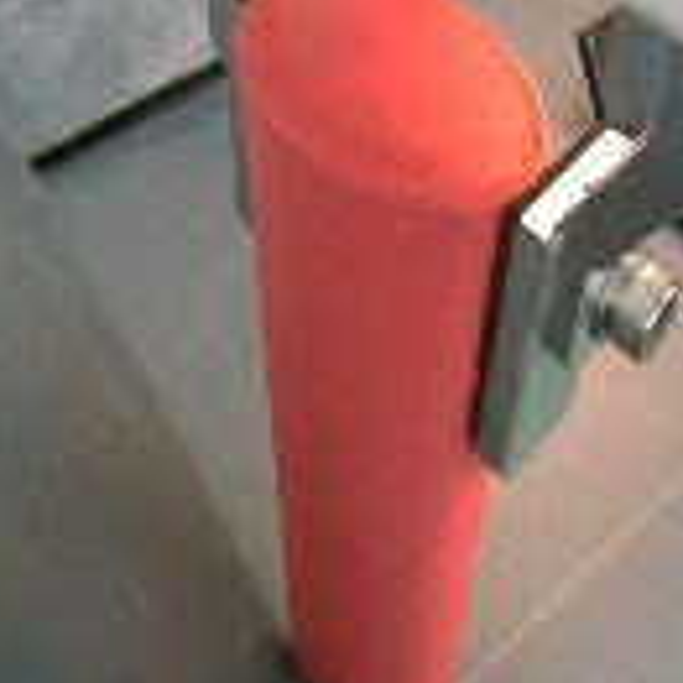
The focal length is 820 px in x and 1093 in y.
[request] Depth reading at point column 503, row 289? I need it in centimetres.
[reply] 12.2 cm
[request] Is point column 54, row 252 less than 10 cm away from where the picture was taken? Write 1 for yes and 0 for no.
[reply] 0
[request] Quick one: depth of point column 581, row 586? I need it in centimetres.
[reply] 24.8 cm
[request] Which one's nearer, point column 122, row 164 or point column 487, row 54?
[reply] point column 487, row 54
